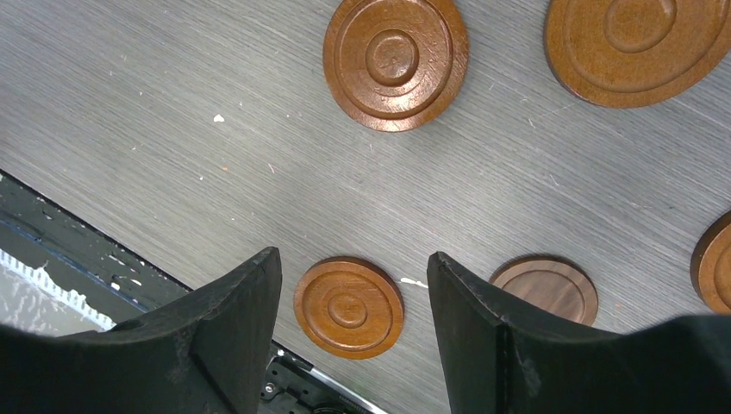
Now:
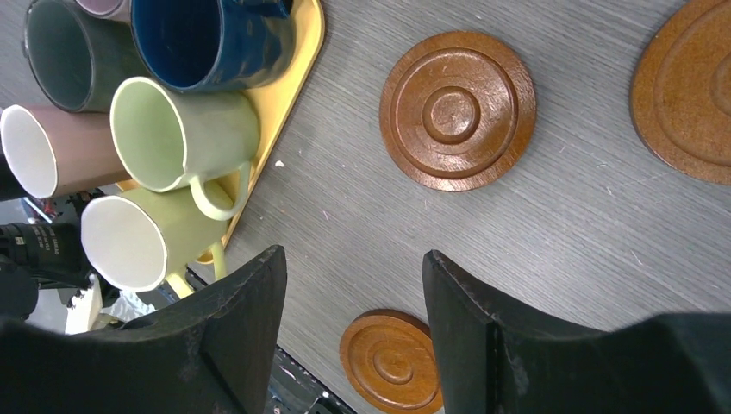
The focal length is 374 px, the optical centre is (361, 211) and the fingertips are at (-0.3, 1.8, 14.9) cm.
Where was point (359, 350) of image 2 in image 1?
[314, 300]
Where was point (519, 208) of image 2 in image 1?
[456, 144]
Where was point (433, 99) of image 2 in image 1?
[374, 43]
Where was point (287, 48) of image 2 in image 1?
out of view
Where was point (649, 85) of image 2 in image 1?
[559, 24]
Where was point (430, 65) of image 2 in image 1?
[371, 8]
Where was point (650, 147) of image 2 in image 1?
[561, 80]
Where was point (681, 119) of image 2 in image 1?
[583, 54]
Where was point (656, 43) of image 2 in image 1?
out of view
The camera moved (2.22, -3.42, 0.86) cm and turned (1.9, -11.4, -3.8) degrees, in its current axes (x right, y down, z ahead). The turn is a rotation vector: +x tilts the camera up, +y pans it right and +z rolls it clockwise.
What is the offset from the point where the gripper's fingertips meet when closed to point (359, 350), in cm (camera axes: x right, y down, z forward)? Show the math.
In image 1: (314, 300)
Lens distortion: small
Without the rotation = (314, 300) rotated by (-1.9, 11.4, 3.8) degrees = (382, 312)
Disparity in y = 312 - 350 = -38 px
Pixels from centre = 312 - 211 = 101 px
Depth = (focal length * move down - pixels from centre * move ahead) / disparity = (374 * (-3.42) - 101 * 0.86) / (-38) = (-1279.08 - 86.86) / (-38) = -1365.94 / (-38) = 35.9 cm
Right of the camera = (x - centre x) * depth / focal length = (359 - 361) * 35.9 / 374 = -0.2 cm
Down from the camera = (y - centre y) * depth / focal length = (350 - 211) * 35.9 / 374 = 13.3 cm
Offset = (right, down, depth) - fingertips = (-0.2, 13.3, 35.9) - (-0.3, 1.8, 14.9) = (0.1, 11.5, 21.0) cm
Between the fingers? no
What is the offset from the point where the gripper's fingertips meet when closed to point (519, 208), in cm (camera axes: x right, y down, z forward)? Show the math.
In image 1: (456, 144)
Lens distortion: small
Without the rotation = (456, 144) rotated by (-1.9, 11.4, 3.8) degrees = (544, 162)
Disparity in y = 162 - 208 = -46 px
Pixels from centre = 162 - 211 = -49 px
Depth = (focal length * move down - pixels from centre * move ahead) / disparity = (374 * (-3.42) - (-49) * 0.86) / (-46) = (-1279.08 - (-42.14)) / (-46) = -1236.94 / (-46) = 26.9 cm
Right of the camera = (x - centre x) * depth / focal length = (519 - 361) * 26.9 / 374 = 11.4 cm
Down from the camera = (y - centre y) * depth / focal length = (208 - 211) * 26.9 / 374 = -0.2 cm
Offset = (right, down, depth) - fingertips = (11.4, -0.2, 26.9) - (-0.3, 1.8, 14.9) = (11.7, -2.0, 12.0) cm
Between the fingers? no
